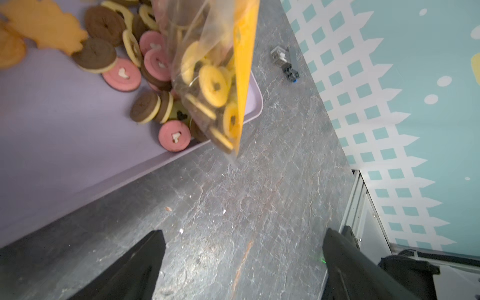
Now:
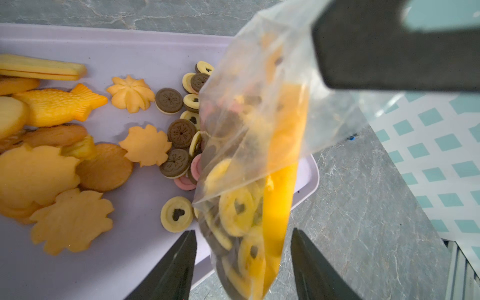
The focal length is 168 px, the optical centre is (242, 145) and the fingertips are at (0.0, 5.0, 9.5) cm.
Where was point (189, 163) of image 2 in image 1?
[116, 60]
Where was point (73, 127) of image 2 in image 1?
out of view
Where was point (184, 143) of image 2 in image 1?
[111, 39]
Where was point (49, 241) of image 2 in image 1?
out of view
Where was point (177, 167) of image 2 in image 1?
[102, 59]
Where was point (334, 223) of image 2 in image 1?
[274, 148]
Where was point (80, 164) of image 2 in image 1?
out of view
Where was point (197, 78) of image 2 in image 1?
out of view
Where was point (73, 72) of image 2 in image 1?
out of view
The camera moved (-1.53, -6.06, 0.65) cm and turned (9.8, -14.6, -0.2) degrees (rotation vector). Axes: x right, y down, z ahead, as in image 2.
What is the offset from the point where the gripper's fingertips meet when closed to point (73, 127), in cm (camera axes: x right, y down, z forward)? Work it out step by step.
In image 1: out of view, so can't triangulate
Estimated depth ≈ 14.2 cm
Right of the camera ≈ -14.4 cm
Down from the camera ≈ -1.4 cm
From the fingertips = (right, down, depth) - fingertips = (-14.4, -1.4, 14.2) - (0.0, 5.0, 9.5) = (-14.4, -6.4, 4.7) cm
Between the fingers? no
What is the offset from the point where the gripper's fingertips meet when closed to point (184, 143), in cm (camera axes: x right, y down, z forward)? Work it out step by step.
In image 1: (111, 39)
Lens distortion: small, but non-square pixels can throw off triangulation
Estimated depth ≈ 18.5 cm
Right of the camera = (x - centre x) * depth / focal length = (184 - 242) * 18.5 / 168 = -6.4 cm
Down from the camera = (y - centre y) * depth / focal length = (143 - 145) * 18.5 / 168 = -0.2 cm
From the fingertips = (right, down, depth) - fingertips = (-6.4, -0.2, 18.5) - (0.0, 5.0, 9.5) = (-6.4, -5.2, 9.0) cm
Between the fingers? no
